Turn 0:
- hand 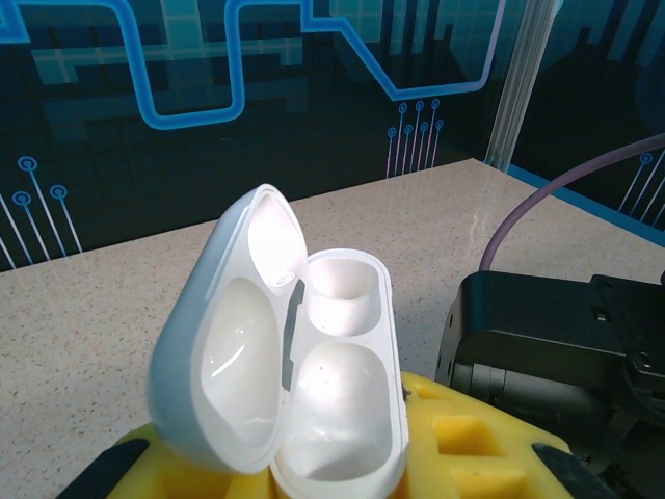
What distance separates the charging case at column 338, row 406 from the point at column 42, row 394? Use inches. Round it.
16
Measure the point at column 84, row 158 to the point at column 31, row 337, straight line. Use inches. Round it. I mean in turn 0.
8
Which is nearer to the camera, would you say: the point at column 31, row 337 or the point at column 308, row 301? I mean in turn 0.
point at column 308, row 301
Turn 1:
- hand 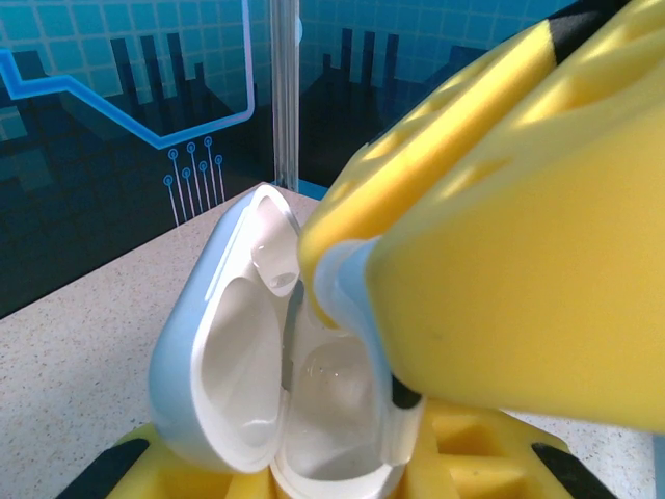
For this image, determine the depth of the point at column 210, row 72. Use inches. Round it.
26
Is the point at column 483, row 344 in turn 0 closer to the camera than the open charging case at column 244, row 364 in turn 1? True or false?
false
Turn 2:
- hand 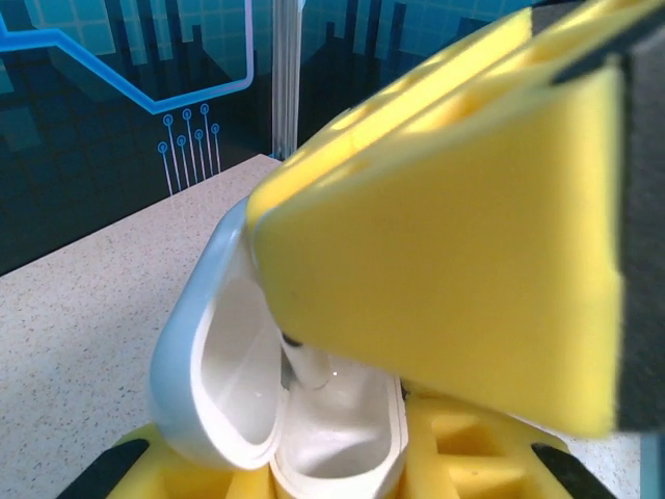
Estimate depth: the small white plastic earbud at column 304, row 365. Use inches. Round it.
3
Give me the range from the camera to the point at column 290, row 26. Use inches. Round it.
28
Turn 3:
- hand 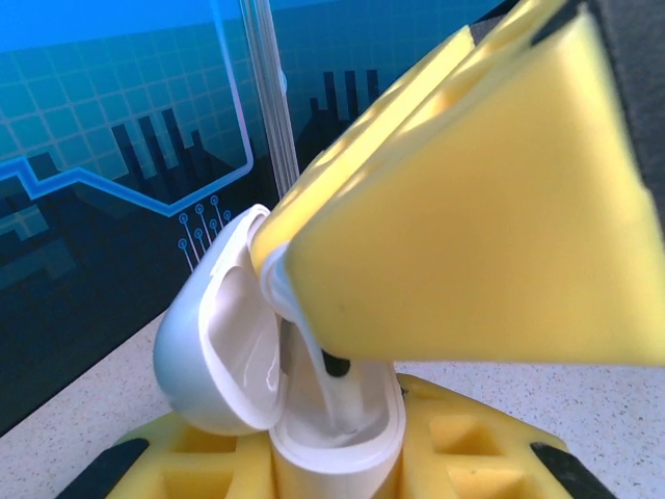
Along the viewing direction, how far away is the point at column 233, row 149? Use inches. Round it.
29
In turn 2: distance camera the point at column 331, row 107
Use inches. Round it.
31
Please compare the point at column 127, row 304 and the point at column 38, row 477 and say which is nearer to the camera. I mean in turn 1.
point at column 38, row 477
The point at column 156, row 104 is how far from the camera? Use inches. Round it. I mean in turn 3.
24
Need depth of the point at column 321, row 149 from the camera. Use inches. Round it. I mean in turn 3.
32
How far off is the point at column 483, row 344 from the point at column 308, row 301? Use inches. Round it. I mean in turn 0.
3
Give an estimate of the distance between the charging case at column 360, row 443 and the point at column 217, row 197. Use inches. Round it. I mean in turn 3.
28
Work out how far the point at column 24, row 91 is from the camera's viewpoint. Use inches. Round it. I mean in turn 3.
18
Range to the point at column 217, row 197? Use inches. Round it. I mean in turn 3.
29
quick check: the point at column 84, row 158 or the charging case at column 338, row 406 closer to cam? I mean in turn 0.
charging case at column 338, row 406
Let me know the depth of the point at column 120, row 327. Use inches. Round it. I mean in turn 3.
24
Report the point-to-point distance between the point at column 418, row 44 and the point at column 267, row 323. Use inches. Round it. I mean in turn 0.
27
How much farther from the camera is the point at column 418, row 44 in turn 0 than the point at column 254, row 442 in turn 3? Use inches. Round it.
23
